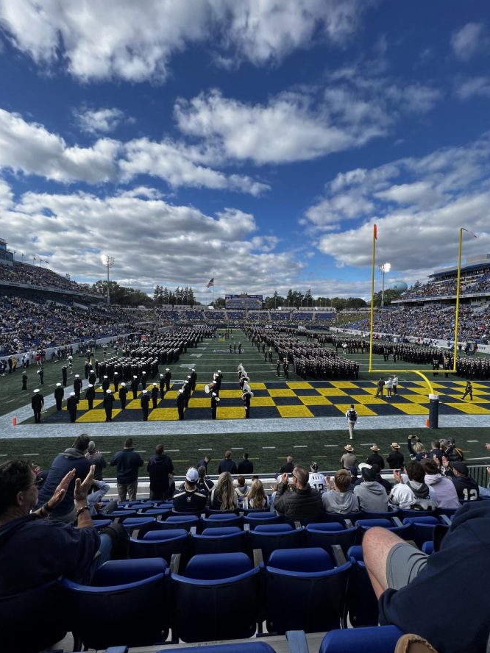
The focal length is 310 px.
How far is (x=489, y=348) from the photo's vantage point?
1294 inches

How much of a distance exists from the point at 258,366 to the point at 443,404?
13047 millimetres

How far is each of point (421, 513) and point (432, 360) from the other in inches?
945

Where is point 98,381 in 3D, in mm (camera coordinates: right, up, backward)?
(-8785, -3324, -18650)

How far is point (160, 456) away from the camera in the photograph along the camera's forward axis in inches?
229

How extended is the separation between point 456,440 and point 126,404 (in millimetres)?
13640

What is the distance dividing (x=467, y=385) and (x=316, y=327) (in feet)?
199

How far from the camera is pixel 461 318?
4898 cm

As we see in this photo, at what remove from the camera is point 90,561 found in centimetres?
199

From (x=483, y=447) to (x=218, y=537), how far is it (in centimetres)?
1108

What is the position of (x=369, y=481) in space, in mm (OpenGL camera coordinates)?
(1762, -2192, -4366)

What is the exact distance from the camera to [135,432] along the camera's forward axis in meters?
11.3

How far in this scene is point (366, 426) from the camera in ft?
39.8

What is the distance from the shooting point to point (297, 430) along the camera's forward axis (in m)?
11.6

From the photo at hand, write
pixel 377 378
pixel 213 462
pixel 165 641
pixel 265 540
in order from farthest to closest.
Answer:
1. pixel 377 378
2. pixel 213 462
3. pixel 265 540
4. pixel 165 641

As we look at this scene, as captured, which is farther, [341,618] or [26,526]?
[341,618]

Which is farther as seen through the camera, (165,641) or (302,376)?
(302,376)

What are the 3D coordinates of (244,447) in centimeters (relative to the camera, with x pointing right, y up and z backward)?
(-1, -399, -1017)

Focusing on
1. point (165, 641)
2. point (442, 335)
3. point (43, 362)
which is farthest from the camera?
point (442, 335)

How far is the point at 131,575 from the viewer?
216 cm

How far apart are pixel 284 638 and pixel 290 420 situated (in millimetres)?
11142

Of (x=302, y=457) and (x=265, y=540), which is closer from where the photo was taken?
(x=265, y=540)

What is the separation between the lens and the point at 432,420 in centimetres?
1111
